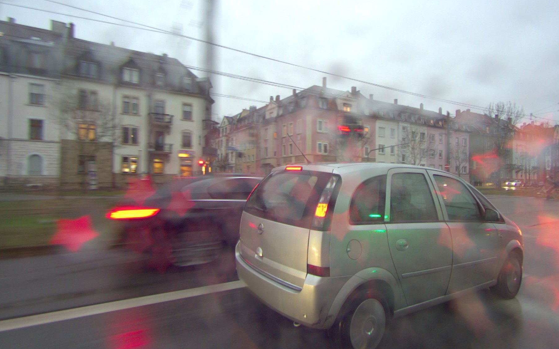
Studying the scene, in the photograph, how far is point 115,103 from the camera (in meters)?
35.3

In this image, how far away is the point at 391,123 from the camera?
58476 millimetres

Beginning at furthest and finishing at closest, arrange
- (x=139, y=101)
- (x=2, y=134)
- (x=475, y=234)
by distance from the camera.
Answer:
(x=139, y=101) → (x=2, y=134) → (x=475, y=234)

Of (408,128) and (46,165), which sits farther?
(408,128)

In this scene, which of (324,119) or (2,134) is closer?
(2,134)

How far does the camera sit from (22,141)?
3097cm

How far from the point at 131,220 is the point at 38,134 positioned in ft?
119

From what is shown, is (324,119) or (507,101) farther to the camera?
(324,119)

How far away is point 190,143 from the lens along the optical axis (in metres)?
39.6

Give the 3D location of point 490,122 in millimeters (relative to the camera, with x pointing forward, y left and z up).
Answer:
(38199, -26344, 6260)

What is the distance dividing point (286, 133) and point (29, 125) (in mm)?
35250

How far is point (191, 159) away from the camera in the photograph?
1562 inches

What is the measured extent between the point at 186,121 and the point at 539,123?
49733mm

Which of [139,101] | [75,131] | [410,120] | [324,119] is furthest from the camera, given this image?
[410,120]

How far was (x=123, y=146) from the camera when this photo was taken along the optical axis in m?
35.7

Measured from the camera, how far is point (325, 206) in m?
2.28

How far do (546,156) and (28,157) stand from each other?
163ft

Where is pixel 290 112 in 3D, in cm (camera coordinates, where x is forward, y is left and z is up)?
(5254, -192, 1022)

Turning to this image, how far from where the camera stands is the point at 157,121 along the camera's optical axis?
36504mm

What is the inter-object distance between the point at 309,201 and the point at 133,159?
38463 mm

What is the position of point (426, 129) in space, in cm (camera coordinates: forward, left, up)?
(6400, -3081, 912)

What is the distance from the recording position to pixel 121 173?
35559mm

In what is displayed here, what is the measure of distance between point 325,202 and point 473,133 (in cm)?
8798
